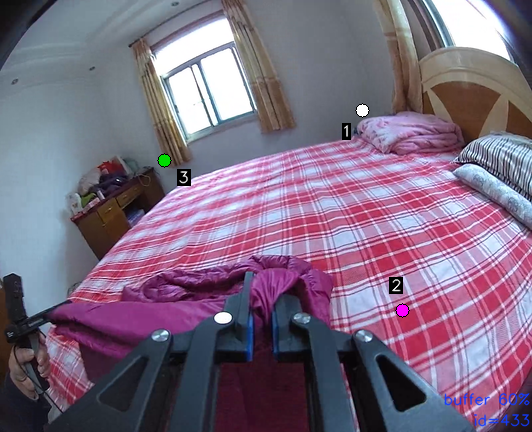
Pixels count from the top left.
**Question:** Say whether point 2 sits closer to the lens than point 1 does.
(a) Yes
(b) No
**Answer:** a

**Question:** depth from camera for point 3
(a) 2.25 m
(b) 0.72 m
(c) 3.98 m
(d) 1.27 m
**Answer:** a

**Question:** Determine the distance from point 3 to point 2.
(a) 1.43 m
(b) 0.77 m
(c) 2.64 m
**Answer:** c

